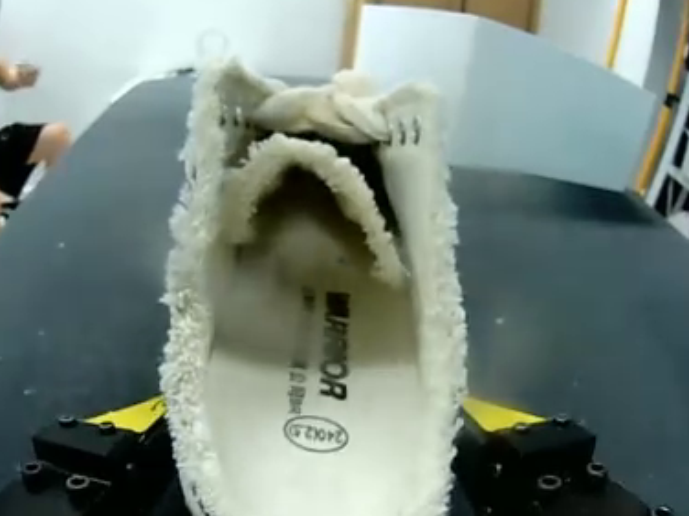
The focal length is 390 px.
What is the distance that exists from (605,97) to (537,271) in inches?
10.29

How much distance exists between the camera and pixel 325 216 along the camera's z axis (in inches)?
6.09

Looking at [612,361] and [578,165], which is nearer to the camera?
[612,361]

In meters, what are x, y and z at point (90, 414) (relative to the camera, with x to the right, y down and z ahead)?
(-0.089, 0.056, 0.108)

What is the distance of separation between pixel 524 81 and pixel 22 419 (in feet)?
1.359

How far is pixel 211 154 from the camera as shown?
0.322ft

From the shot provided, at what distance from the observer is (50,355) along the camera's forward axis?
12.2 cm

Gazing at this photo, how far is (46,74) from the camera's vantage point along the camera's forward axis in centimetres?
110.5

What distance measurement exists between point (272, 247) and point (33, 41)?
5.681ft

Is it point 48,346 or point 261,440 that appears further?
point 48,346

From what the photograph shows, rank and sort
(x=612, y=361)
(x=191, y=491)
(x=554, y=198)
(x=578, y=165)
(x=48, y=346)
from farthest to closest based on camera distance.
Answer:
(x=578, y=165)
(x=554, y=198)
(x=612, y=361)
(x=48, y=346)
(x=191, y=491)

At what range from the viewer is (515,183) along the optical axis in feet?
1.108

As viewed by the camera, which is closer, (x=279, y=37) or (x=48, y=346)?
(x=48, y=346)

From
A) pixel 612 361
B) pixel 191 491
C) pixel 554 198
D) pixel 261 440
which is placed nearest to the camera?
pixel 191 491

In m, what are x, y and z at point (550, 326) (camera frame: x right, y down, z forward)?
(0.110, 0.036, 0.184)

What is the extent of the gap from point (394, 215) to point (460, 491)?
10.0 cm

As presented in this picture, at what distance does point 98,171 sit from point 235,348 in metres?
0.237

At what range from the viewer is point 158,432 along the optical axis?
0.264ft

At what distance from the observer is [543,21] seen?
4.217ft

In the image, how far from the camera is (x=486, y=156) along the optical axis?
0.345 m

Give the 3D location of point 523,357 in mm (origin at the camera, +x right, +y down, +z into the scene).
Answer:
(84, 46, 164)

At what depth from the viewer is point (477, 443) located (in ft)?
0.266

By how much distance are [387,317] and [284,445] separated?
0.057m
